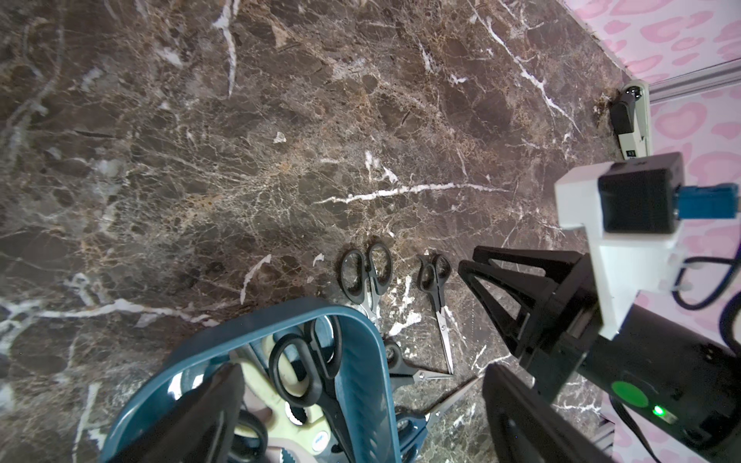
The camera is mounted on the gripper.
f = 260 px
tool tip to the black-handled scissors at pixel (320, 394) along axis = 0.074m
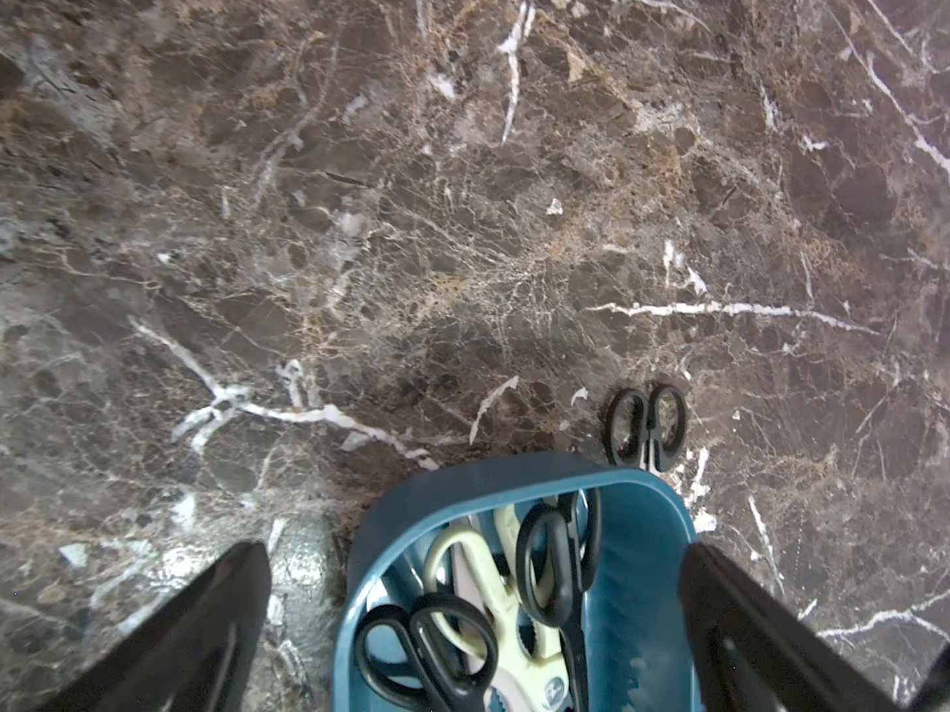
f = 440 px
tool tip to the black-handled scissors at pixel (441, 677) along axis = 0.047m
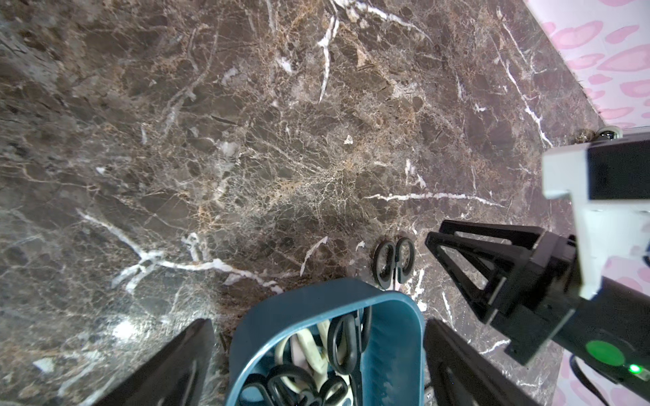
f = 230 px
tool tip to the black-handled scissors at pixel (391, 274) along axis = 0.131m
